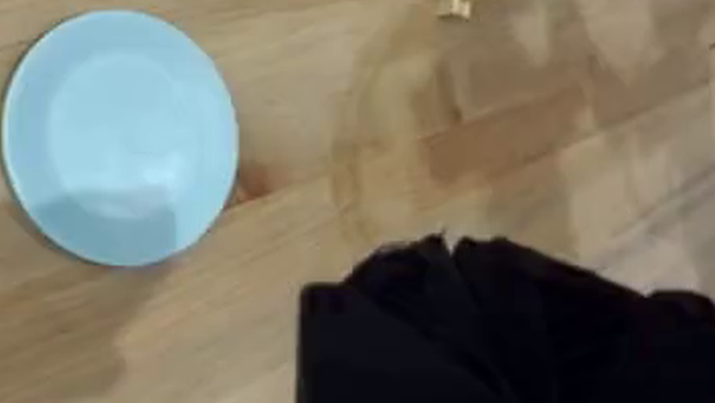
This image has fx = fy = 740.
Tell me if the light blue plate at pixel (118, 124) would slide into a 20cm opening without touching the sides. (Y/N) Y
